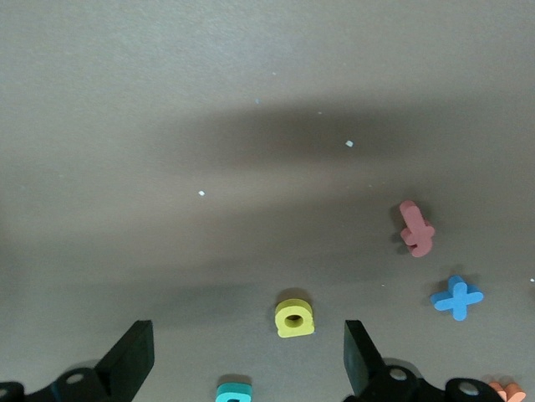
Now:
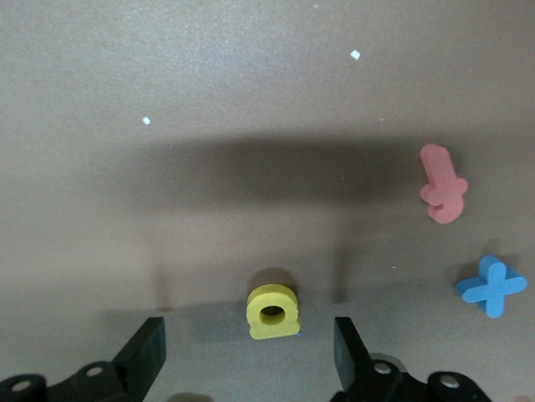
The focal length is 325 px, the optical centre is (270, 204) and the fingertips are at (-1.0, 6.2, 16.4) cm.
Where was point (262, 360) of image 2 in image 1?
[287, 351]
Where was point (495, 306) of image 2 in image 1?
[459, 313]
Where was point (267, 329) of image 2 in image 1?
[290, 330]
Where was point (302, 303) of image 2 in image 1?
[315, 311]
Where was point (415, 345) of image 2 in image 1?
[402, 339]
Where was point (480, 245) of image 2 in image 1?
[448, 269]
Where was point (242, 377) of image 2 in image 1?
[272, 362]
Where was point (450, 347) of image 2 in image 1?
[428, 341]
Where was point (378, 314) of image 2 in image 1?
[373, 318]
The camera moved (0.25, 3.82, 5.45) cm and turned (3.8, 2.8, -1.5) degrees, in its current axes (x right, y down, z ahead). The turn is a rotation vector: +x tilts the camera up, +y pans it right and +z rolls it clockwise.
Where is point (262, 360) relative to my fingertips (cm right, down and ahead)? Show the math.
Match in image 1: (287, 351)
Lens distortion: small
Corrected for the turn = (287, 351) rotated by (-3.8, -2.8, 1.5) degrees = (267, 378)
Disparity in y = 378 - 360 = 18 px
Pixels from centre = 378 - 204 = 174 px
Depth = (focal length · move down - pixels from centre · move ahead) / disparity = (325 · 3.82 - 174 · 5.45) / 18 = (1241.5 - 948.3) / 18 = 293.2 / 18 = 16.3 cm
Right of the camera = (x - centre x) · depth / focal length = (262 - 270) · 16.3 / 325 = -0.4 cm
Down from the camera = (y - centre y) · depth / focal length = (360 - 204) · 16.3 / 325 = 7.8 cm
Offset = (right, down, depth) - fingertips = (-0.4, 7.8, 16.3) - (-1.0, 6.2, 16.4) = (0.6, 1.6, -0.1) cm
If I closed now, would that point be between the fingertips? maybe
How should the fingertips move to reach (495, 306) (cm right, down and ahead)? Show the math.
Match in image 1: (459, 313)
Lens distortion: small
Corrected for the turn = (459, 313) rotated by (-3.8, -2.8, 1.5) degrees = (440, 339)
Disparity in x = 440 - 495 = -55 px
Pixels from centre = 440 - 270 = 170 px
Depth = (focal length · move right - pixels from centre · move ahead) / disparity = (325 · 0.25 - 170 · 5.45) / (-55) = (81.25 - 926.5) / (-55) = -845.25 / (-55) = 15.4 cm
Right of the camera ≈ 10.8 cm
Down from the camera ≈ 4.9 cm
Offset = (right, down, depth) - fingertips = (10.8, 4.9, 15.4) - (-1.0, 6.2, 16.4) = (11.8, -1.3, -1.0) cm
If I closed now, would that point be between the fingertips? no
